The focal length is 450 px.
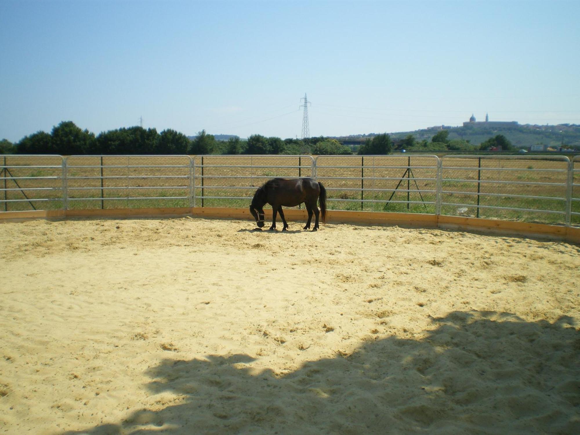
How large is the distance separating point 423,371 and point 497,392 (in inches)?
22.4

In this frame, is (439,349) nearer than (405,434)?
No

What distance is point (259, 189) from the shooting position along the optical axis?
10.7m

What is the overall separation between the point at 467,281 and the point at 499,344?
7.21 feet

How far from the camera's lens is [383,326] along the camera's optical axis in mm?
4664

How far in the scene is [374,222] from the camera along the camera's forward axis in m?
11.4

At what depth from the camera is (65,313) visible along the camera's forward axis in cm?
505

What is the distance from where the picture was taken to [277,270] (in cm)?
697

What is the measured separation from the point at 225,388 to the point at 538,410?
7.20 ft

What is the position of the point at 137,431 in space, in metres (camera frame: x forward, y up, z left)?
(2.83, -1.34, 0.95)

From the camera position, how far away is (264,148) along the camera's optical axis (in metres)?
34.6

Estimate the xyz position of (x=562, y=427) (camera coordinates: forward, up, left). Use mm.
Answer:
(2867, -1324, -1719)

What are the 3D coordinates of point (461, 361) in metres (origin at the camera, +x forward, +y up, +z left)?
(3.85, -1.22, -1.45)

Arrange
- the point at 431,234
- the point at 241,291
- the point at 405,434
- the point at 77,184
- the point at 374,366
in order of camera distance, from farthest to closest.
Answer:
the point at 77,184 > the point at 431,234 > the point at 241,291 > the point at 374,366 > the point at 405,434

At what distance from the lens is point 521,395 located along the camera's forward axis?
3.25 m

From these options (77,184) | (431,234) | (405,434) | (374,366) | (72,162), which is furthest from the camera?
(72,162)

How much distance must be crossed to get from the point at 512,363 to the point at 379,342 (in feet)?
3.71

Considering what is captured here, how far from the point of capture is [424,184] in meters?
20.9

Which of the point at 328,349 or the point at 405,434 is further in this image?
the point at 328,349

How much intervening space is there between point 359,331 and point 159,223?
25.9 feet

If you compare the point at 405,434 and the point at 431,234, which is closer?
the point at 405,434

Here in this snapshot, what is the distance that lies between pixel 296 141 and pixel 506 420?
131ft

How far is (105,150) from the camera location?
37656 mm
